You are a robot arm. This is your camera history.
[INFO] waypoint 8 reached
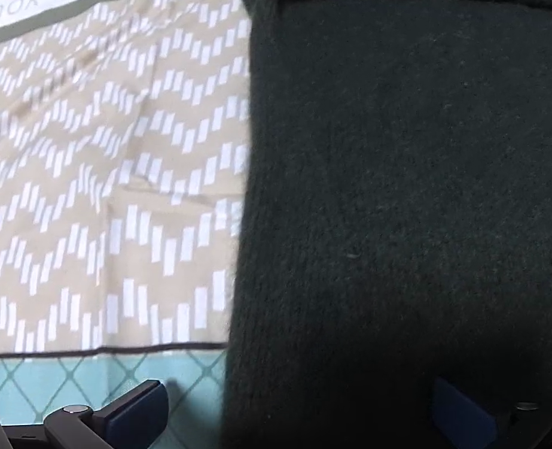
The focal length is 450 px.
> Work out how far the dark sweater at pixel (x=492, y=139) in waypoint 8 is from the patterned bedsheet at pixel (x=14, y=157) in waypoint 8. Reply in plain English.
27.0 cm or so.
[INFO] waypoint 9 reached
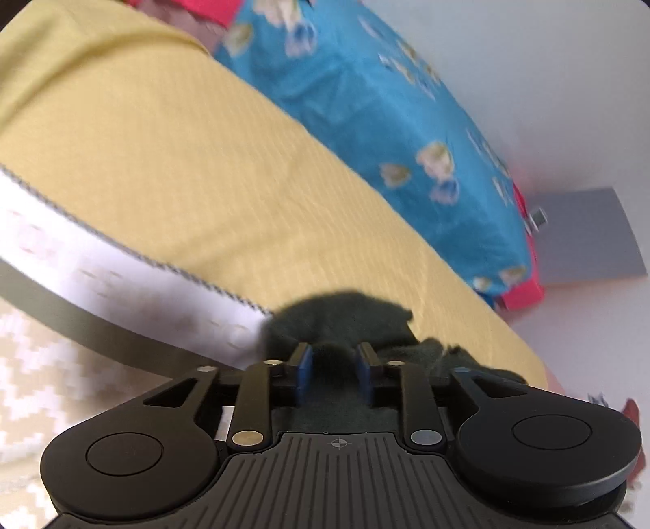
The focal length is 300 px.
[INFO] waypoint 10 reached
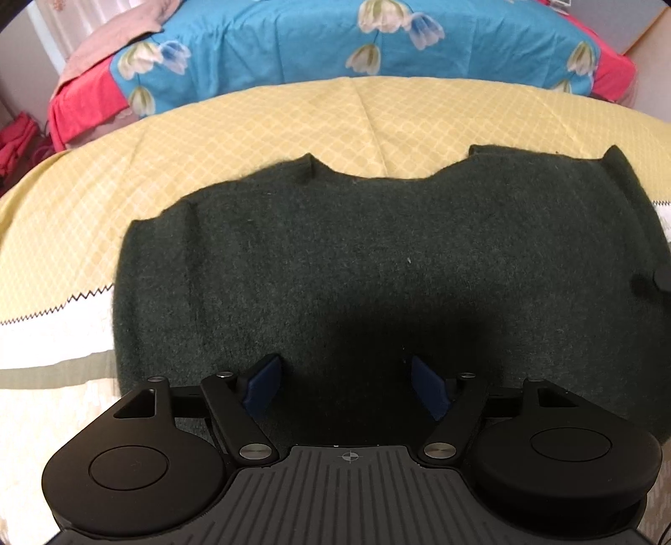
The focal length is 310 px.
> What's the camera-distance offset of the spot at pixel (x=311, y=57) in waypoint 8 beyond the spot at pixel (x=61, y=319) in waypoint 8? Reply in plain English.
The gap is 3.9 cm.
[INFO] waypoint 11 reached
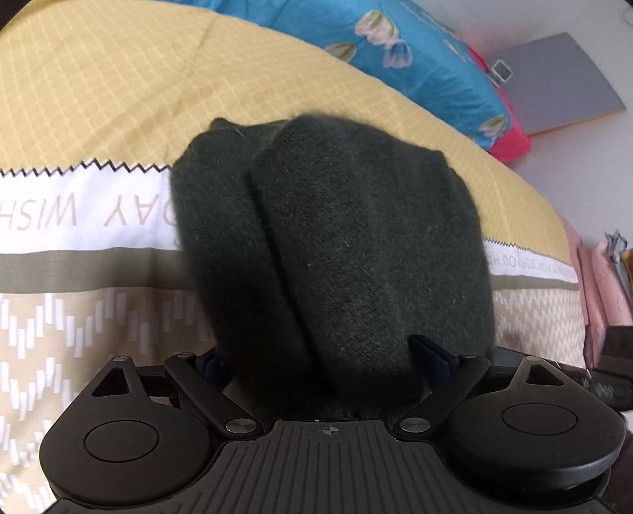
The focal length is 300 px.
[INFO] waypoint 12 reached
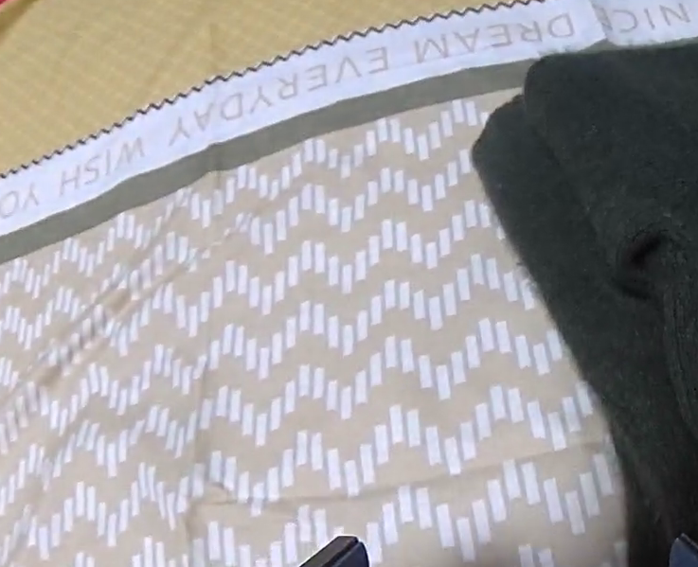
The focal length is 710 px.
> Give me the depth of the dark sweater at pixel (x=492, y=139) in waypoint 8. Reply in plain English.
Approximately 18.7 cm.
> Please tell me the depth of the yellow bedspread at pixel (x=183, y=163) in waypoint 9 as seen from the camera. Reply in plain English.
The yellow bedspread at pixel (x=183, y=163) in waypoint 9 sits about 20.8 cm away.
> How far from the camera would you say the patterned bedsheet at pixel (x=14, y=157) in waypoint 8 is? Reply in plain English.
Estimated at 24.5 cm.
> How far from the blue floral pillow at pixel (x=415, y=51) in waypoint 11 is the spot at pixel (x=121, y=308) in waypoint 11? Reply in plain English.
About 85.7 cm.
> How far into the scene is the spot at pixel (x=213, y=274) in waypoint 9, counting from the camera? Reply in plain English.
The camera is 21.2 cm from the spot at pixel (x=213, y=274) in waypoint 9.
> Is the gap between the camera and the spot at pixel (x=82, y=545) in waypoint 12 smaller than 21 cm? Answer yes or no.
no
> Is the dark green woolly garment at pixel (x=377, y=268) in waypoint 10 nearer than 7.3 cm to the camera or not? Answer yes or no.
no
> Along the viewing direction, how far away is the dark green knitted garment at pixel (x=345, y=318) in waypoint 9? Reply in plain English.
Roughly 26.7 cm.
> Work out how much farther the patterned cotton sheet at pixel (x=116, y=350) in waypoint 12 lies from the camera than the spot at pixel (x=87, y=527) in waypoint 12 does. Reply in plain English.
Roughly 5.5 cm farther from the camera.
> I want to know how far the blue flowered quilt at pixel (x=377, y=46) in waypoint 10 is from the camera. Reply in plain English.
Depth: 55.5 cm.
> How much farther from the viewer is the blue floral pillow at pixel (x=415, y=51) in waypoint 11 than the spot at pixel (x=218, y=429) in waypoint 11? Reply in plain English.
By about 55.5 cm.
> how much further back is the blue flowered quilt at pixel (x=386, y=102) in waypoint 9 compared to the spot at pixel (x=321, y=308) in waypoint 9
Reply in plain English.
37.6 cm.
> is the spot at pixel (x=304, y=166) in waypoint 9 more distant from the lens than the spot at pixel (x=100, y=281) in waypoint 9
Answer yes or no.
yes
